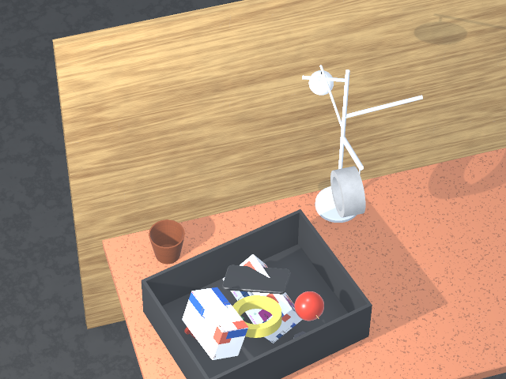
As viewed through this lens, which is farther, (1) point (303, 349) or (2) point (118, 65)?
(2) point (118, 65)

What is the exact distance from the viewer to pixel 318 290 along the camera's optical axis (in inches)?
151.41

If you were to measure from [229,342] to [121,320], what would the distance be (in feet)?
4.130

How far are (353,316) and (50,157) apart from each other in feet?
5.785

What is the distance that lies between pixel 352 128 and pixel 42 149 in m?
1.166

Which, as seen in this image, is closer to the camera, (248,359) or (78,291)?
(248,359)

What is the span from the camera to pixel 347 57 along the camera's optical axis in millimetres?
4238

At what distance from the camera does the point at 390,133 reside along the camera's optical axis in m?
4.524

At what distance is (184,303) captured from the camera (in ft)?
12.536

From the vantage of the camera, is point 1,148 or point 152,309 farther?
point 1,148

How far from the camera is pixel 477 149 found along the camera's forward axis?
4690 mm

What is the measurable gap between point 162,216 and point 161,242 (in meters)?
0.598

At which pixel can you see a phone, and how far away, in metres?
[256,279], 3.745 metres

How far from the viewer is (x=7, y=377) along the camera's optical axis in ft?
15.410

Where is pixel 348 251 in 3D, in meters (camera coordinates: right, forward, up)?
(0.217, 3.919, -0.141)

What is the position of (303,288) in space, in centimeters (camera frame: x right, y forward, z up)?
(11.2, 384.9, -22.2)

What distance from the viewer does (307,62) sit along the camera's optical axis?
4210 millimetres

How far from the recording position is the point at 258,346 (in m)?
3.752
